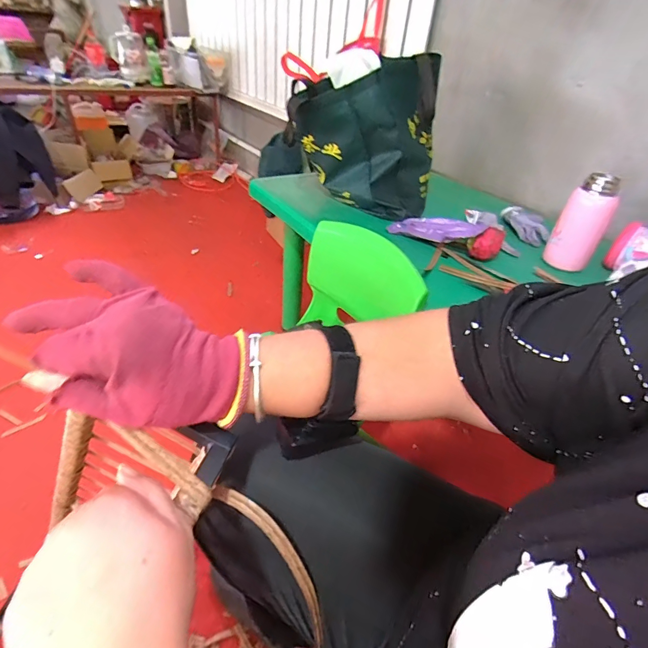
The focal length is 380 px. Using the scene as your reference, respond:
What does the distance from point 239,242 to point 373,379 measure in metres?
1.601

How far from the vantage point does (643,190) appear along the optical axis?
2.347 ft

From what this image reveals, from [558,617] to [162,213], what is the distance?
7.374 feet

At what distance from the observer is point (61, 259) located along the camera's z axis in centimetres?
159.6

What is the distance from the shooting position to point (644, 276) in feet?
0.680

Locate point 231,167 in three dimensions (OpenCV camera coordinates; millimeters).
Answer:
(-530, -899, 2214)

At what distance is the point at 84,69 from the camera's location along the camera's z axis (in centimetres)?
216.0

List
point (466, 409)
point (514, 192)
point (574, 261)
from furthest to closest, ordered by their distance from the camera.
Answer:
point (514, 192)
point (574, 261)
point (466, 409)

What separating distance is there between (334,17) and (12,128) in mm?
1394

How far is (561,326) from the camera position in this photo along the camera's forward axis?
239 millimetres

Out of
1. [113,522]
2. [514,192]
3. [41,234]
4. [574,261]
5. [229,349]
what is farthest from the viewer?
[41,234]

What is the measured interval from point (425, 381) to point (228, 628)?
2.181ft

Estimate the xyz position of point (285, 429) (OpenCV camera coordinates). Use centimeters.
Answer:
(-3.3, 9.0, 33.0)

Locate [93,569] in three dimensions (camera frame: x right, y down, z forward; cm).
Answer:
(-11.0, 11.7, 18.3)

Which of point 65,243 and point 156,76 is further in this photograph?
point 156,76

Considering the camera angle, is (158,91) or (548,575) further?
(158,91)

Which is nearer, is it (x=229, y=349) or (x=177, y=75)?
(x=229, y=349)

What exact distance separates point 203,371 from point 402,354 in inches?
5.77

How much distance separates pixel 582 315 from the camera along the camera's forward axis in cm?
23.0

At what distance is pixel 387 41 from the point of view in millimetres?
1175

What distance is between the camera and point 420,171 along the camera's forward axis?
2.733ft

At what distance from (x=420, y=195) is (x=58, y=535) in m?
0.846

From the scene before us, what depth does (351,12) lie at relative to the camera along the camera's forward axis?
4.203ft
